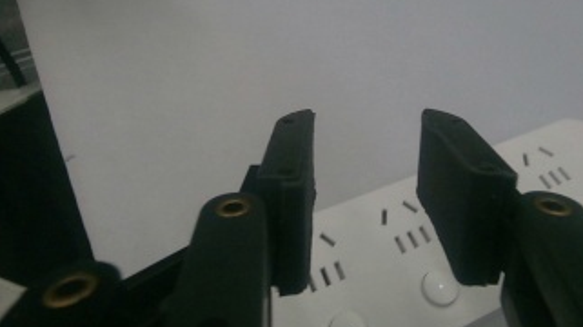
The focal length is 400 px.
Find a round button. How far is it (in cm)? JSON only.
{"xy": [438, 282], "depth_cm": 16.3}
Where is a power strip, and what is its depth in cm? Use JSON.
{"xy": [385, 291], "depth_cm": 16.1}
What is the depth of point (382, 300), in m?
0.159
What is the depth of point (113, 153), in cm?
22.8
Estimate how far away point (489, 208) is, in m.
0.066
